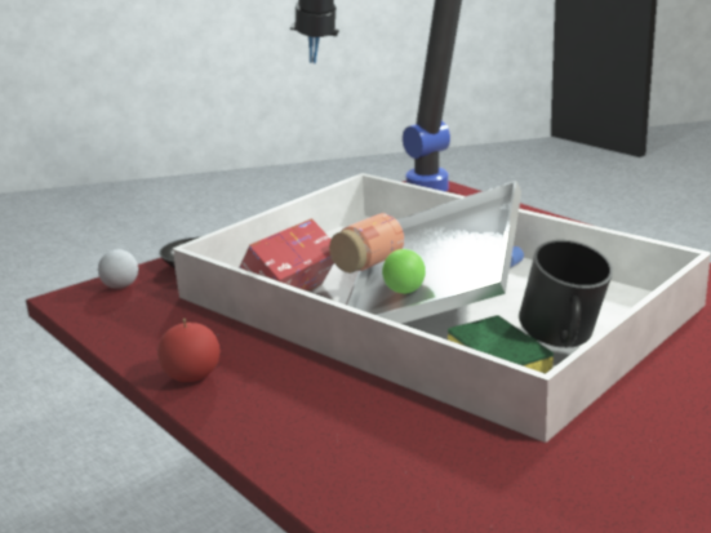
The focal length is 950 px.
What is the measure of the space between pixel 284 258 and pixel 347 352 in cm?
18.1

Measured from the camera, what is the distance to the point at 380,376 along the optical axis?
3.699 ft

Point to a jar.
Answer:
[365, 243]

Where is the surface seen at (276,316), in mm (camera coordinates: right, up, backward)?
(-101, -64, -1224)

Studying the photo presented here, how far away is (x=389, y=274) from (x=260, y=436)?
28.9cm

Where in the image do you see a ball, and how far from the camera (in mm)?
(404,271), 1197 mm

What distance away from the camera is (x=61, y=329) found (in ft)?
4.23

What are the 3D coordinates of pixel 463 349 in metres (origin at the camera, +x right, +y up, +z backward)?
(0.117, -0.089, -1.024)

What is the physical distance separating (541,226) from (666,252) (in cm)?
19.2

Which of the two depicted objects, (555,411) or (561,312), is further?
(561,312)

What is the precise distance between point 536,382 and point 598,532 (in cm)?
17.0

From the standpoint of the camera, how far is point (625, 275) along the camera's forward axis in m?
1.31

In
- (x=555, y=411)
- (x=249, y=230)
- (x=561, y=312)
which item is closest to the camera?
(x=555, y=411)

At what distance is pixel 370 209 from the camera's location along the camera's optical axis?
63.17 inches

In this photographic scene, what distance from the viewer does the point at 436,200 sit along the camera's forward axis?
4.921ft

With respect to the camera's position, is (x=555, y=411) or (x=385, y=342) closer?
(x=555, y=411)

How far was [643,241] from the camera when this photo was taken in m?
1.28

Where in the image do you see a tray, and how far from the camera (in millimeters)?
[450,254], 1271 millimeters

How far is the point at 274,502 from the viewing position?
3.025ft

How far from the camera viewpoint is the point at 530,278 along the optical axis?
1.10 metres
